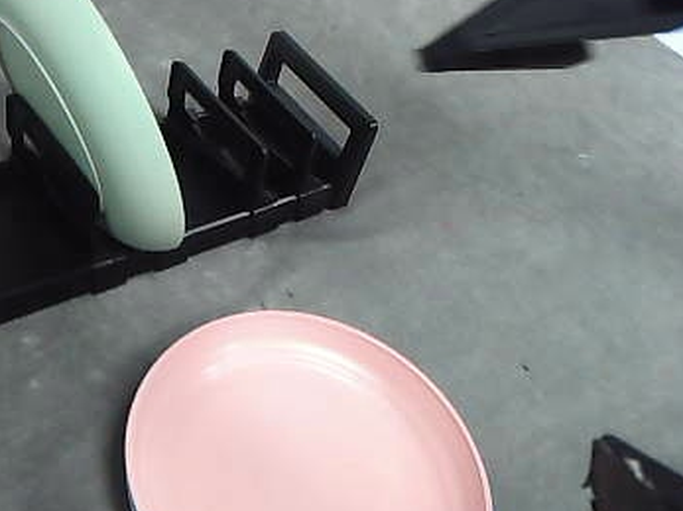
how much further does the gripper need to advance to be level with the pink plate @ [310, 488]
308 mm

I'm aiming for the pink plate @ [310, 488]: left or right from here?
right

